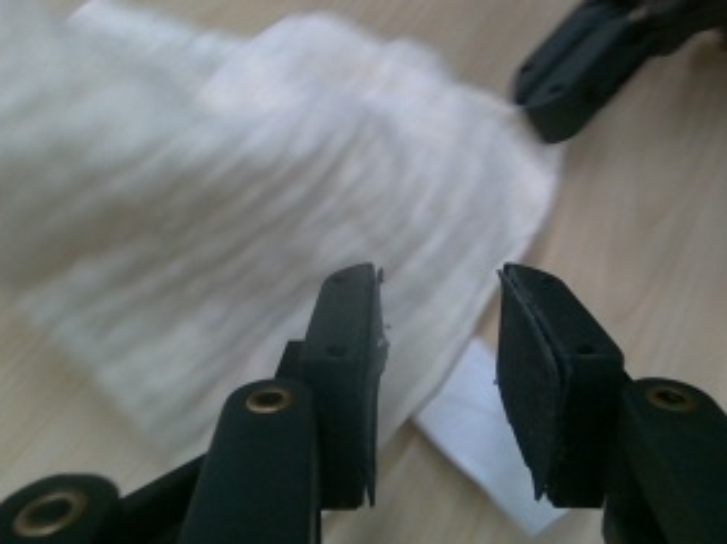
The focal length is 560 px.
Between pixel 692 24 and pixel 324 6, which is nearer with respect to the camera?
pixel 692 24

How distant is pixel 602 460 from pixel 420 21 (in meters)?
0.215

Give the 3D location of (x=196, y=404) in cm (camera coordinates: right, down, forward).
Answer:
(-3.9, 3.1, 13.1)

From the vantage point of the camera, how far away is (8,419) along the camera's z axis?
140 mm

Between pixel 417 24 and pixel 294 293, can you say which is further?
pixel 417 24

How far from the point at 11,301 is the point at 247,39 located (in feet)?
0.428

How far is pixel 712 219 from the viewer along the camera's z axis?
19.6 centimetres

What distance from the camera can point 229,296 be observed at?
0.482ft

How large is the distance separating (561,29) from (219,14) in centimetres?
13.9

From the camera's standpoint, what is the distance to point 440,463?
0.144 metres

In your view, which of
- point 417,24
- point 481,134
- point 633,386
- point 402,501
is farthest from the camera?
point 417,24

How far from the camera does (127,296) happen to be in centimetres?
14.7

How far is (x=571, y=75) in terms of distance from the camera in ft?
0.528

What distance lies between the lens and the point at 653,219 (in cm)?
19.3

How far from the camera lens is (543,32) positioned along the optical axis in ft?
0.809

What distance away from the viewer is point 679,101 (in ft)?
0.753

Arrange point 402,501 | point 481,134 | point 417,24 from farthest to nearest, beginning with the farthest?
point 417,24
point 481,134
point 402,501

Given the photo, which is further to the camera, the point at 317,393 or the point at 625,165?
the point at 625,165

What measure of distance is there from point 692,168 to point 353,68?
5.33 inches

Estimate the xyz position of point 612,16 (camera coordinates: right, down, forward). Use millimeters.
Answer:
(73, -75, 160)

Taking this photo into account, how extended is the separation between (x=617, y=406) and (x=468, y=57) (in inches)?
7.64

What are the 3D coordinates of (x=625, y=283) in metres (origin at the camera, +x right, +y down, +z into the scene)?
(0.085, 0.004, 0.178)

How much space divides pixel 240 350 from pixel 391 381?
0.136ft
